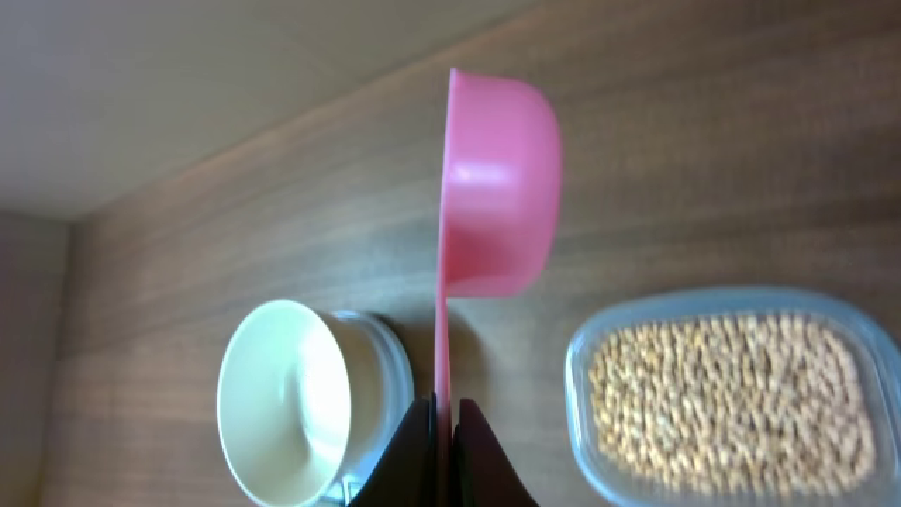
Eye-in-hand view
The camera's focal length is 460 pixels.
From the fingertips, the nearer of the pink scoop at [501, 183] and the beans at [725, 402] is the pink scoop.
